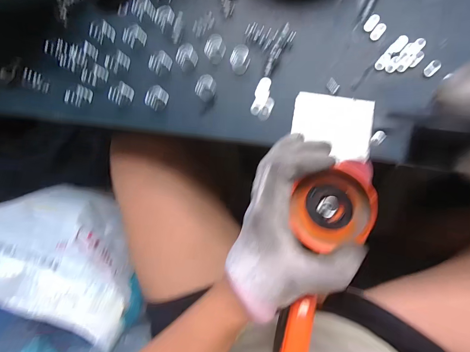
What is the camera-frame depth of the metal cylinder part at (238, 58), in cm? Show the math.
Opposite edges: (240, 44), (240, 75)
True size across the view ≈ 3.2 cm
Apparent size = 75 - 44 = 31 px
Focal length ≈ 270 px
Distance = focal length × true size / apparent size = 270 × 3.2 / 31 = 27.9 cm
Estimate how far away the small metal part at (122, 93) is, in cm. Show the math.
Opposite edges: (109, 87), (132, 101)
True size across the view ≈ 2.8 cm
Apparent size = √((132 - 109)² + (101 - 87)²) = 27 px
Distance = focal length × true size / apparent size = 270 × 2.8 / 27 = 28.0 cm
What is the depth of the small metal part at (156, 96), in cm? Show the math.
Opposite edges: (146, 92), (166, 105)
True size across the view ≈ 2.5 cm
Apparent size = √((166 - 146)² + (105 - 92)²) = 24 px
Distance = focal length × true size / apparent size = 270 × 2.5 / 24 = 28.1 cm
